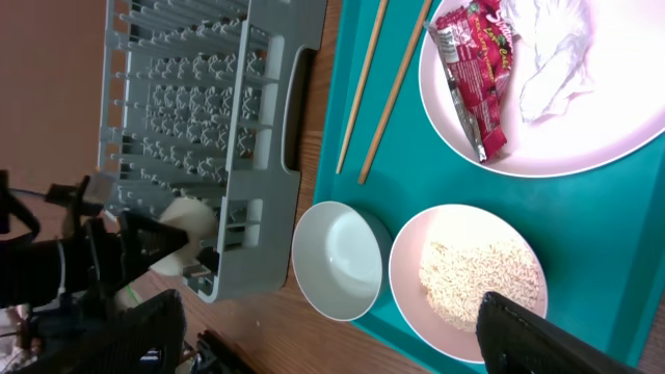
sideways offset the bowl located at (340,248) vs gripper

About 1.1 cm right.

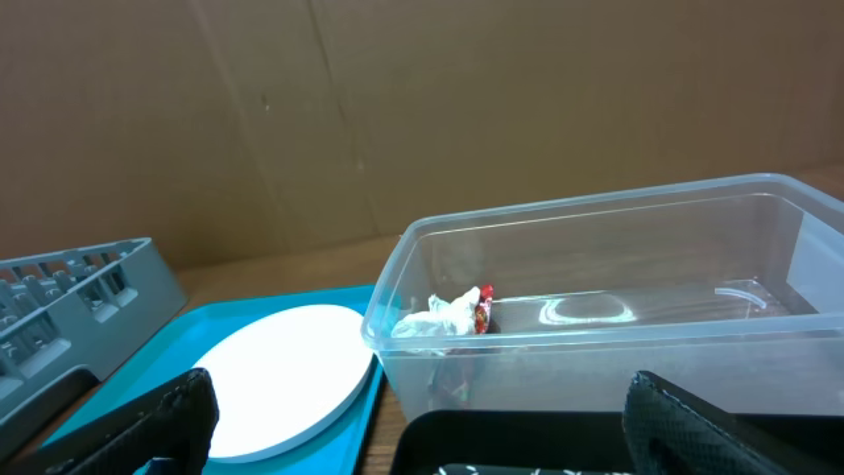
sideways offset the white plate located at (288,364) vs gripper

About 12.8 cm left.

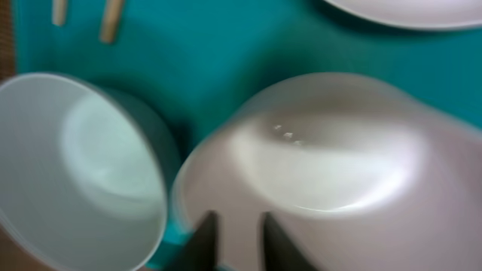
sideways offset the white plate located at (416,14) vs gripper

About 7.9 cm right.

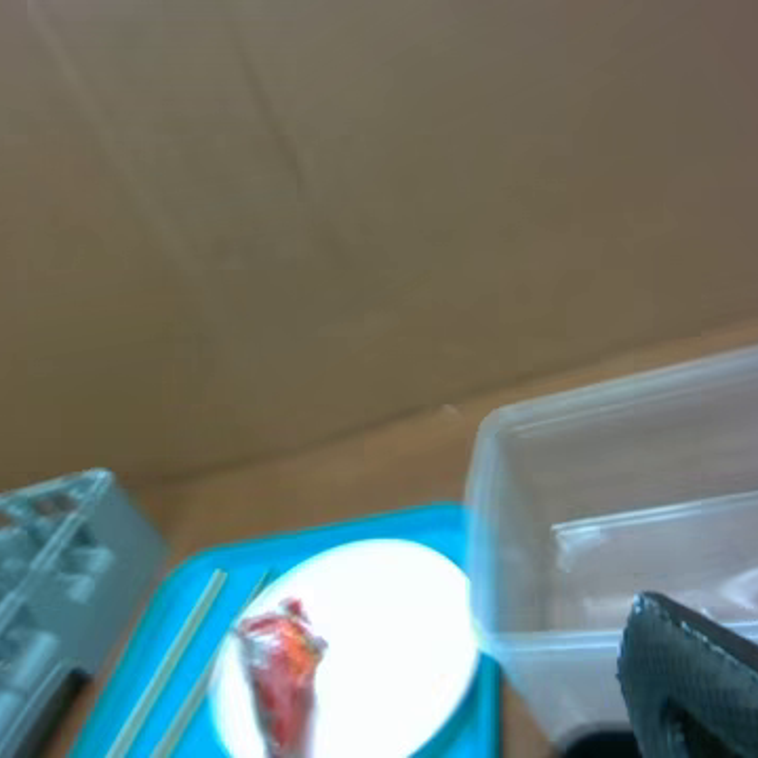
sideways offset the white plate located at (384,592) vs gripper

About 6.3 cm right.

